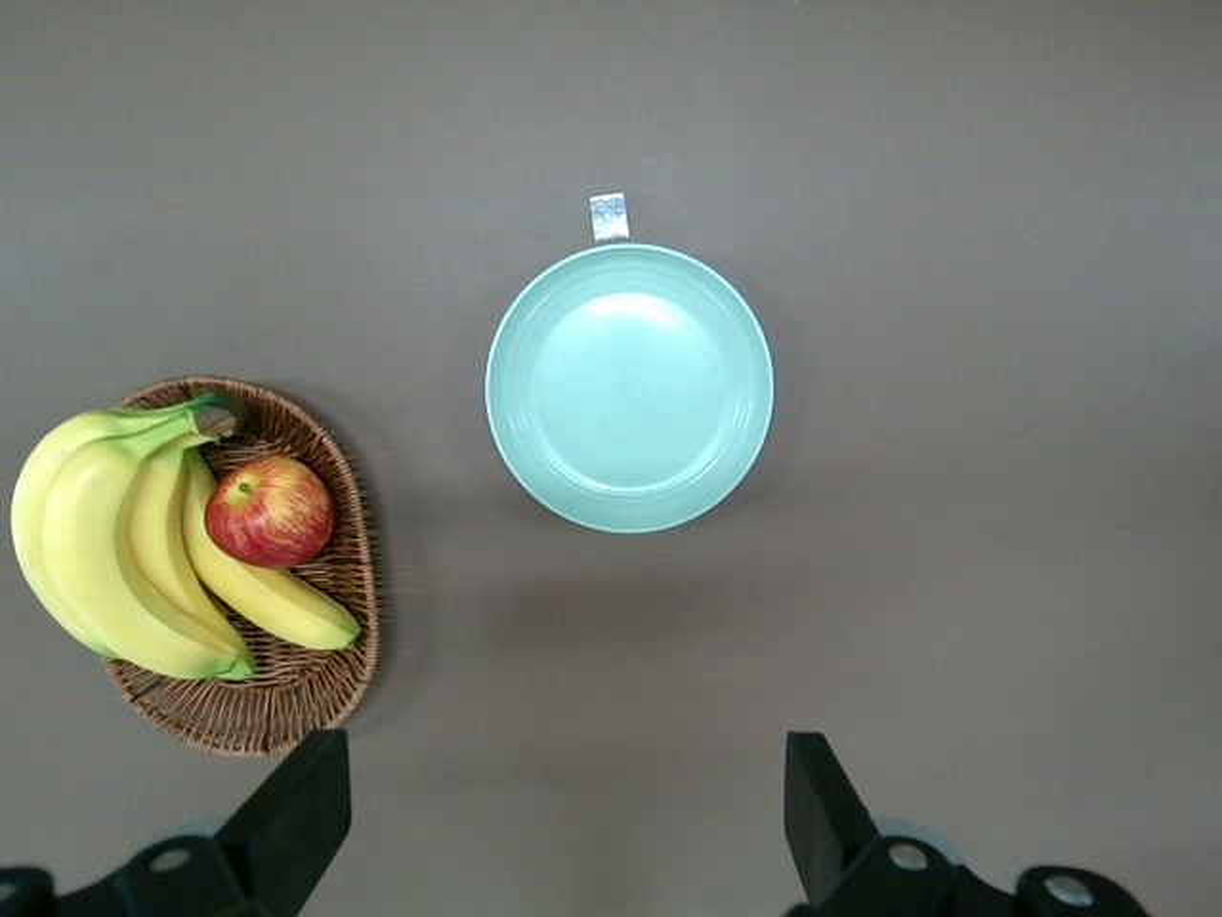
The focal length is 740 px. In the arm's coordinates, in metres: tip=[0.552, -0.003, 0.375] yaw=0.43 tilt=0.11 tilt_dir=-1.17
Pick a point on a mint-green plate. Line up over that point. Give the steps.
Mint-green plate: at (631, 367)
Going straight down, the gripper lands at: (604, 449)
Offset right in the image ≈ 0.020 m
Offset up in the image ≈ 0.058 m
Image right, in the arm's axes = (cos(yaw), sin(yaw)) = (cos(0.43), sin(0.43)) = (0.909, 0.417)
Image up, in the arm's axes = (-sin(yaw), cos(yaw)) = (-0.417, 0.909)
Move = offset right × image right + offset up × image up = 0.020 × (0.909, 0.417) + 0.058 × (-0.417, 0.909) = (-0.006, 0.061) m
Goal = tip + move = (0.552, -0.003) + (-0.006, 0.061) = (0.546, 0.058) m
Length of the move = √((-0.006)² + 0.061²) = 0.061 m
Lined up before moving (within 0.02 m)? 0.061 ≥ 0.02, so no
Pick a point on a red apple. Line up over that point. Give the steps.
Red apple: at (270, 514)
Going straight down, the gripper lands at: (604, 449)
Offset right in the image ≈ -0.217 m
Offset up in the image ≈ -0.028 m
Image right, in the arm's axes = (cos(yaw), sin(yaw)) = (cos(0.43), sin(0.43)) = (0.909, 0.417)
Image up, in the arm's axes = (-sin(yaw), cos(yaw)) = (-0.417, 0.909)
Move = offset right × image right + offset up × image up = -0.217 × (0.909, 0.417) + (-0.028) × (-0.417, 0.909) = (-0.186, -0.116) m
Goal = tip + move = (0.552, -0.003) + (-0.186, -0.116) = (0.366, -0.119) m
Length of the move = √((-0.186)² + (-0.116)²) = 0.219 m
Lined up before moving (within 0.02 m)? 0.219 ≥ 0.02, so no
